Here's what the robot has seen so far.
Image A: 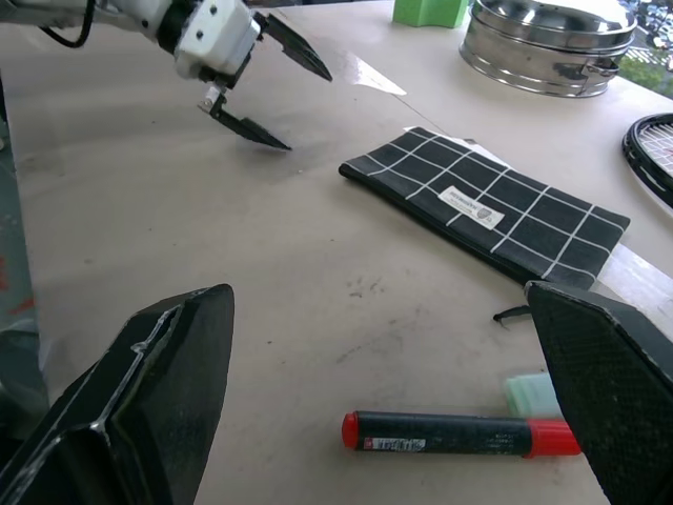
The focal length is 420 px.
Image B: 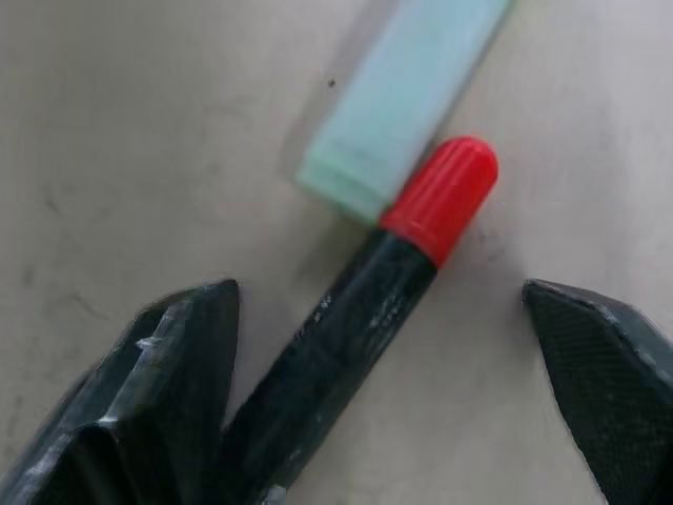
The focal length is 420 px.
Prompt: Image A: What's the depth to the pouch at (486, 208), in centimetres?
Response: About 33.3cm

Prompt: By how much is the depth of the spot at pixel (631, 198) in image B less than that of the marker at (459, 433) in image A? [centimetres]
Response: 8.7cm

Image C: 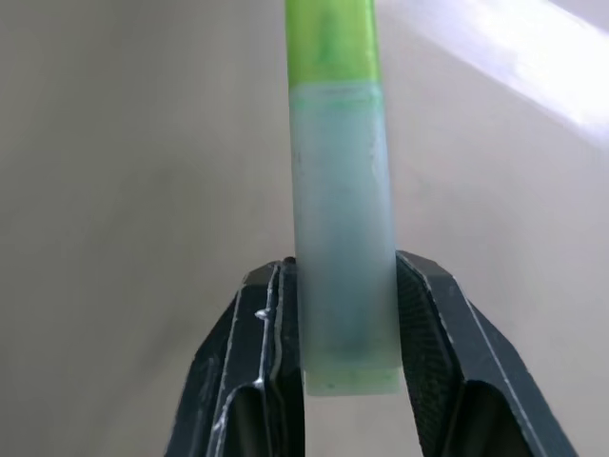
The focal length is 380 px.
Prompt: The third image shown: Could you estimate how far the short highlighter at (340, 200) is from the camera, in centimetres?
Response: About 8.5cm

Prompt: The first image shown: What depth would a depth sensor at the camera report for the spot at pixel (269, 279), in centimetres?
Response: About 26.7cm

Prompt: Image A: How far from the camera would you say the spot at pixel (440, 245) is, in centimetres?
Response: About 30.4cm

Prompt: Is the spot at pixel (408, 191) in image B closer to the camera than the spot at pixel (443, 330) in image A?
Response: Yes

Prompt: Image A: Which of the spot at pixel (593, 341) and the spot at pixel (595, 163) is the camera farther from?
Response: The spot at pixel (595, 163)

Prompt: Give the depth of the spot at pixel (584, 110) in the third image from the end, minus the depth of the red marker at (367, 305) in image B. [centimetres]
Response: 43.0cm

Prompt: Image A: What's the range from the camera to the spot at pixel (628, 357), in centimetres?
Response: About 6.6cm

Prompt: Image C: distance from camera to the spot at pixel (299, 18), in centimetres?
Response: About 8.8cm

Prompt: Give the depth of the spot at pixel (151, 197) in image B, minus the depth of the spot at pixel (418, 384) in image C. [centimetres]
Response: 2.6cm

